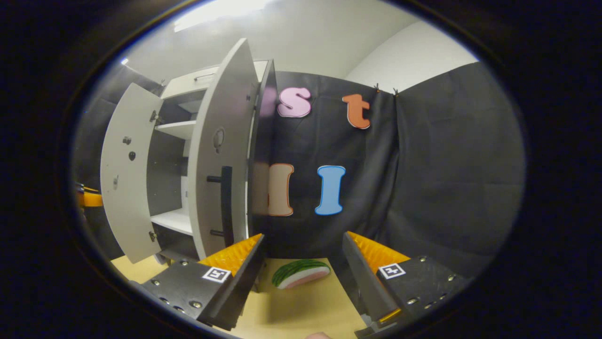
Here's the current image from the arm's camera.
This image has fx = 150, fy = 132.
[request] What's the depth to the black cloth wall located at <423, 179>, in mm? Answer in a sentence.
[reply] From where the picture was taken, the black cloth wall located at <423, 179> is about 686 mm away.
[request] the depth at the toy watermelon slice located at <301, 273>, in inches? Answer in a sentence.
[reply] The depth of the toy watermelon slice located at <301, 273> is 22.9 in.
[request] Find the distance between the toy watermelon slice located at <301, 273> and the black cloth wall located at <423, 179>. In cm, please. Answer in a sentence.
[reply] The segment joining the toy watermelon slice located at <301, 273> and the black cloth wall located at <423, 179> has a length of 88.8 cm.
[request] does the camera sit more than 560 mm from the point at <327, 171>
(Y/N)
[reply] Y
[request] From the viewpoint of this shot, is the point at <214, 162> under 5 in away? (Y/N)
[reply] N
